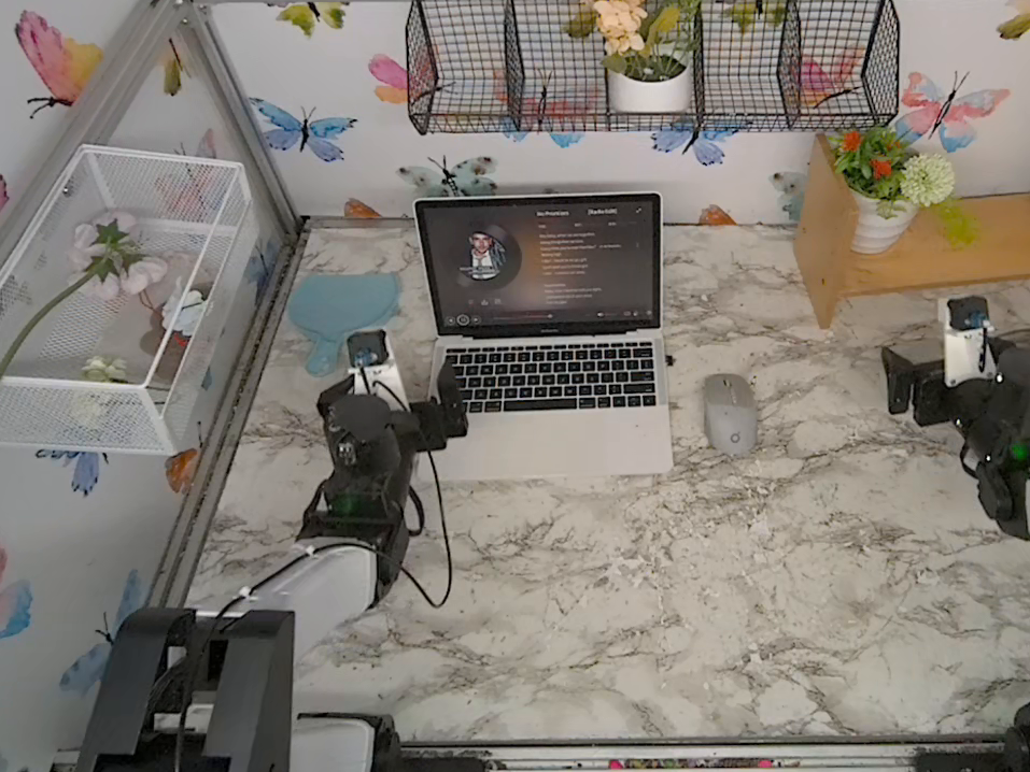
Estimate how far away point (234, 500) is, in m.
0.953
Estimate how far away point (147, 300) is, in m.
0.744
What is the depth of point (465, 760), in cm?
77.8
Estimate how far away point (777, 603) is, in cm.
87.4
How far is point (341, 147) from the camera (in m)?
1.173
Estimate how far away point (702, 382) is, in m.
1.049
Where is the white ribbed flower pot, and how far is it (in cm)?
(877, 226), 102.0 cm
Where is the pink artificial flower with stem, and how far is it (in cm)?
(106, 252), 73.0 cm
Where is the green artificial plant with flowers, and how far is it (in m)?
(874, 165), 0.974 m
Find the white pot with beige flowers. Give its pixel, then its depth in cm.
(646, 59), 90.8 cm
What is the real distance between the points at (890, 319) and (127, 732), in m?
0.950
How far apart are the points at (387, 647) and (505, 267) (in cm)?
45.4
